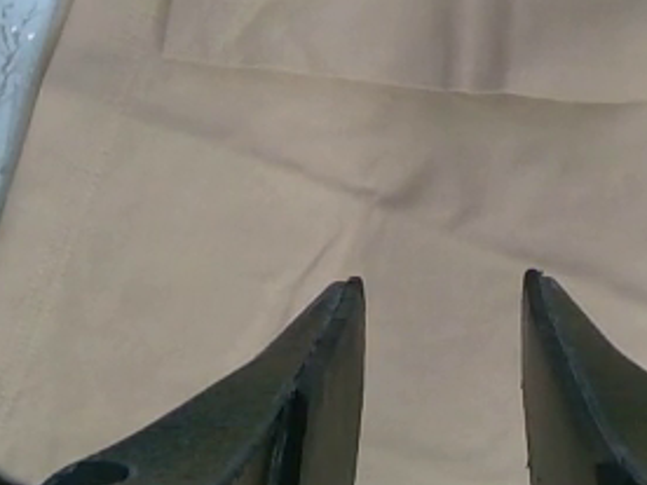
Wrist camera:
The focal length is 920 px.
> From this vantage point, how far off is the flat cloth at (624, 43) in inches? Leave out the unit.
11.7
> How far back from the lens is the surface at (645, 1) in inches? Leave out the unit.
11.6
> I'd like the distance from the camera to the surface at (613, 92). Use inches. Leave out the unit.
11.8
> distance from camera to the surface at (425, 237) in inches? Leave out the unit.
12.3
